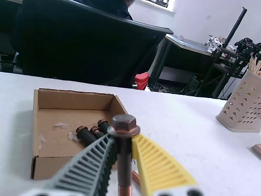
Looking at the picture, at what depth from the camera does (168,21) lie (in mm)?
2515

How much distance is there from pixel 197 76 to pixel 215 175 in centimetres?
238.0

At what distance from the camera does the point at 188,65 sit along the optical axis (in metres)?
2.58

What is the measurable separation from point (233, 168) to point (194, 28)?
8.536 feet

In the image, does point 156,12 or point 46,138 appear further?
point 156,12

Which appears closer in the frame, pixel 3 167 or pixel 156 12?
pixel 3 167

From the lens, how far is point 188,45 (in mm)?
2131

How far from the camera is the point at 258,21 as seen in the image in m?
2.65

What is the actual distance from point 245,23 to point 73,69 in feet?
9.42

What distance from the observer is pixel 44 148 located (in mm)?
280

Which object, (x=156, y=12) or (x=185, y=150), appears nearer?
(x=185, y=150)

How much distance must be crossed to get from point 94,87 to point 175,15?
236.3 centimetres

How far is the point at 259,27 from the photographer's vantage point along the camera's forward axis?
269.9 cm

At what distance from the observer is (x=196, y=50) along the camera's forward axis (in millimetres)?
2081

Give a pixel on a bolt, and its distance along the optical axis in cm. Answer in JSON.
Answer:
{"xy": [123, 125], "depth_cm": 12.1}

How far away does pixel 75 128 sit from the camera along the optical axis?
13.43 inches

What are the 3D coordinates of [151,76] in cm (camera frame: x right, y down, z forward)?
(28.7, -30.3, 256.9)

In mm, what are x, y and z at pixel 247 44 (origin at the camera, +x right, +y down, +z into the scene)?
(1219, -567, 1926)
